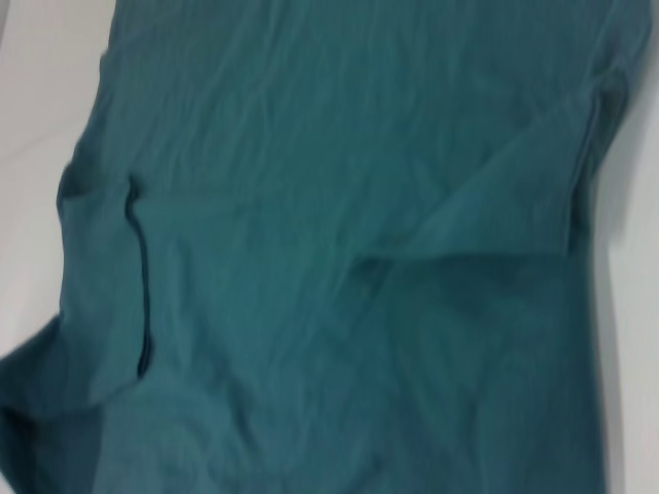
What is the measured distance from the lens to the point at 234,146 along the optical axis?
0.445m

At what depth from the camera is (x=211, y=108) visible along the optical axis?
478mm

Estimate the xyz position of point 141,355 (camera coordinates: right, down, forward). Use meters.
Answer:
(-0.140, 0.077, 0.453)

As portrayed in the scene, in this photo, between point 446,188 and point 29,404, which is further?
point 29,404

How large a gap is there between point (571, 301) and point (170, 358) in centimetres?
28.0

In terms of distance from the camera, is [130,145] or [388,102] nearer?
[388,102]

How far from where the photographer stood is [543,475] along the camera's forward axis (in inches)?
9.58

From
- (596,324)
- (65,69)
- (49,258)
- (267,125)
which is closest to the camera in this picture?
(596,324)

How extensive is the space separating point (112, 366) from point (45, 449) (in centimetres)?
10.4

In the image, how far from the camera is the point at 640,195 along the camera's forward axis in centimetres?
24.4

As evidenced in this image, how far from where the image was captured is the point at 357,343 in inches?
12.66

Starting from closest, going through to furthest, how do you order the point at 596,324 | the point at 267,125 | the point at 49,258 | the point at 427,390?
the point at 596,324 → the point at 427,390 → the point at 267,125 → the point at 49,258

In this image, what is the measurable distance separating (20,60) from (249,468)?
711mm

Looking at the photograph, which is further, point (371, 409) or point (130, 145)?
point (130, 145)

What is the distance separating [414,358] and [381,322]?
0.028 meters

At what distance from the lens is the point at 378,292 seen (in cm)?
32.0

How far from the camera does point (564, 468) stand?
23.9 cm

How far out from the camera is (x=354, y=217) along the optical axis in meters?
0.346

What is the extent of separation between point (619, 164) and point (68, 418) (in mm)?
442

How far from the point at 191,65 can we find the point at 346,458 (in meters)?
0.351

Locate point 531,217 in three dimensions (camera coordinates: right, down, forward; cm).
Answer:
(8.4, -1.4, 26.7)

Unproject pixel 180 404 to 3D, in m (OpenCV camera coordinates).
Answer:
(-0.101, 0.101, 0.409)

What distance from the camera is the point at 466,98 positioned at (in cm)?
31.4
